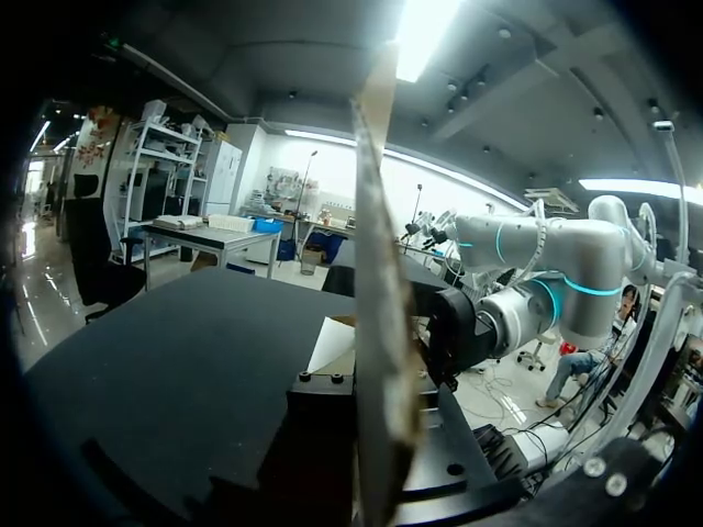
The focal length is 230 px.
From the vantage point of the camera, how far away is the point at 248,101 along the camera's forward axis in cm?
302.0

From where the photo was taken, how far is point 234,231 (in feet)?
4.899

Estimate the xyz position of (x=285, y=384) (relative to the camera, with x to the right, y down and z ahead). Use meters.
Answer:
(-0.114, 0.168, 0.301)

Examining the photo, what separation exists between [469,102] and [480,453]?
3.429 m

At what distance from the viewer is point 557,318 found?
0.923 feet

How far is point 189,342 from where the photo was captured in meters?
0.307

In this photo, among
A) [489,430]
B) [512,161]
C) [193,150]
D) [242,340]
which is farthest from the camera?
[512,161]

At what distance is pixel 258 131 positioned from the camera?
355.7 cm

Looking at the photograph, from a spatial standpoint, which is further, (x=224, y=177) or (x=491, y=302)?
(x=224, y=177)

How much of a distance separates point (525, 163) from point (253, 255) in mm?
5573

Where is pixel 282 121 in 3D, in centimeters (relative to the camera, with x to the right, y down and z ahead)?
(-151.9, -289.4, 355.5)

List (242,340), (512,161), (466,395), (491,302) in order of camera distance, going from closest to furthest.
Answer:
1. (491,302)
2. (242,340)
3. (466,395)
4. (512,161)

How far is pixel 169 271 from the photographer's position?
2.078m

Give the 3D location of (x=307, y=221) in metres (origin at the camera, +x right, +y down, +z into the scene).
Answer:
(-1.022, -0.944, 4.143)

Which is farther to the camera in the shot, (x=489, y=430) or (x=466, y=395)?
(x=466, y=395)

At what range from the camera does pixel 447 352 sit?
0.875 feet

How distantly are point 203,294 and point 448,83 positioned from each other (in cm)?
351.2

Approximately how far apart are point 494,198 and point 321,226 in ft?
13.696

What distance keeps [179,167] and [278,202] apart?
2.271 meters

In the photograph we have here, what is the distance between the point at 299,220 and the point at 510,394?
412.1 cm

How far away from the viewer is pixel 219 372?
274mm

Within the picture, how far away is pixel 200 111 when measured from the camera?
2481mm

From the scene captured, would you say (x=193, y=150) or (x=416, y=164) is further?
(x=416, y=164)
